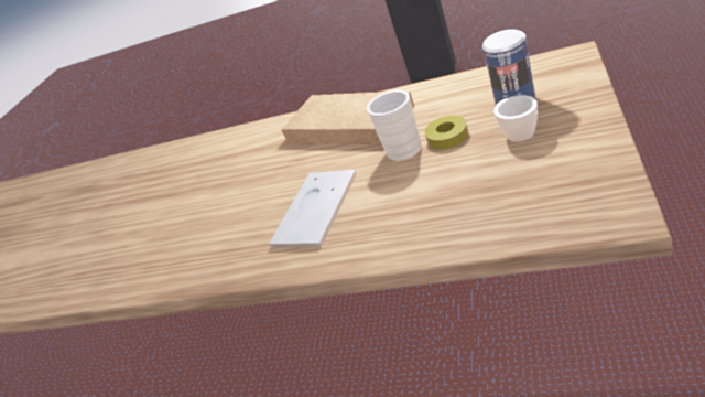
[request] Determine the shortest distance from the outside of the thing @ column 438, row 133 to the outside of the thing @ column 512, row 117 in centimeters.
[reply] 6
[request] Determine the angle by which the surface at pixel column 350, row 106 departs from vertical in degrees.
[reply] 90
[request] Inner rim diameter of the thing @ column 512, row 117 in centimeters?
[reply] 5
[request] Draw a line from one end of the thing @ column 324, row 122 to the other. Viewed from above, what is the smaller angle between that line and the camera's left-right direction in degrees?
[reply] 29
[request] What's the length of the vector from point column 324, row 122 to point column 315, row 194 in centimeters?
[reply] 18
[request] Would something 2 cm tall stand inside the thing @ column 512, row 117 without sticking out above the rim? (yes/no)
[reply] Yes.
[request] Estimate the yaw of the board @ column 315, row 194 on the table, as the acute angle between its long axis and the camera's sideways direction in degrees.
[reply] 71
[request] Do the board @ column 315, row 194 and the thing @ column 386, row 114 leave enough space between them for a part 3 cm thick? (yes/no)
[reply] Yes.
